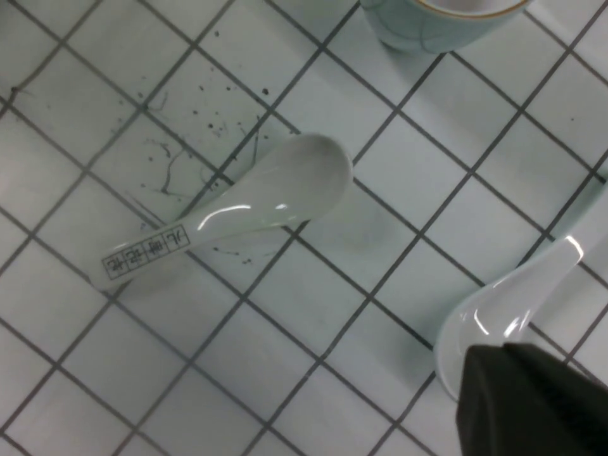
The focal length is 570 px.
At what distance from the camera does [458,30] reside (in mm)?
223

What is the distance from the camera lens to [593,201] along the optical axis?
0.293 metres

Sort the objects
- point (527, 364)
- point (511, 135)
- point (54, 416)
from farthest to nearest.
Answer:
1. point (511, 135)
2. point (54, 416)
3. point (527, 364)

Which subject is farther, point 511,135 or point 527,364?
point 511,135

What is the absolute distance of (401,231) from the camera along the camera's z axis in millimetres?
286

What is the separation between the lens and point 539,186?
293mm

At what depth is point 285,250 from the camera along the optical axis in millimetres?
280

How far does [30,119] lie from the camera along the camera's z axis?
10.77 inches

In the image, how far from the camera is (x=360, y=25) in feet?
0.949

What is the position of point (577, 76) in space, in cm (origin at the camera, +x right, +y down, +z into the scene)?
(13.9, -7.7, 29.7)

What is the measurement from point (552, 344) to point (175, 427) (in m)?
0.190

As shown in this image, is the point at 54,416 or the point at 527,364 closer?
the point at 527,364

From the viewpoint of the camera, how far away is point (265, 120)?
0.283m

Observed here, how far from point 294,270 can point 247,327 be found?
36 millimetres

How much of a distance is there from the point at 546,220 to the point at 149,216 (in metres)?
0.197

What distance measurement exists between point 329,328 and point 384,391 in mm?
41

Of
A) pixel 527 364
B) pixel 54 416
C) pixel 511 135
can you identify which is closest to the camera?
pixel 527 364

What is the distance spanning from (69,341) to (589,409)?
23.9cm

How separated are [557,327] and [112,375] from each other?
21.9 centimetres

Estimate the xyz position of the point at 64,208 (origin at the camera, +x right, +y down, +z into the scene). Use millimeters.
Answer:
(-114, -9, 273)

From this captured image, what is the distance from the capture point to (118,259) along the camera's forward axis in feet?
0.891

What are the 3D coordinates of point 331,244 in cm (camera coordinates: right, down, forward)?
(1.4, 0.8, 28.3)
